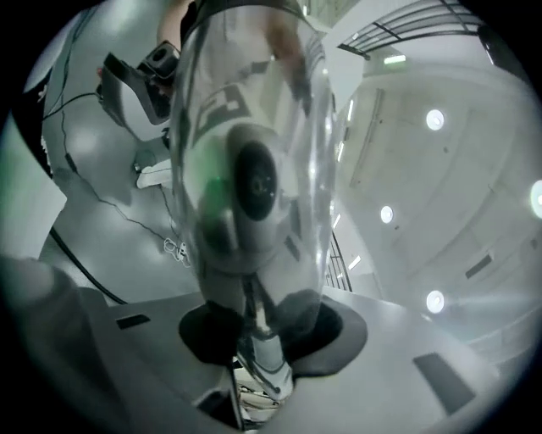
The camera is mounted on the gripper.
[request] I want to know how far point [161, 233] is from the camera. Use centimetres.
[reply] 112.5 centimeters
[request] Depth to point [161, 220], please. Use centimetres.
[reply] 113.0 centimeters
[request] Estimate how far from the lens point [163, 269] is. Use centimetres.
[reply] 111.8 centimeters
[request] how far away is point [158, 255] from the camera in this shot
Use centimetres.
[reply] 106.5 centimeters
